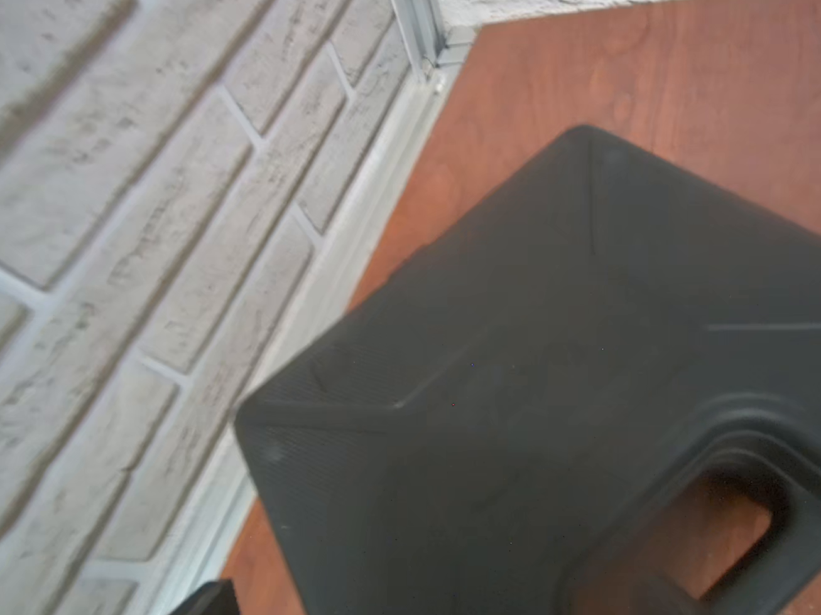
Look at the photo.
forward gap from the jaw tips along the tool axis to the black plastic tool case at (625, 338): 8 cm
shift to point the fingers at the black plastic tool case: 7 cm to the right, then 2 cm up
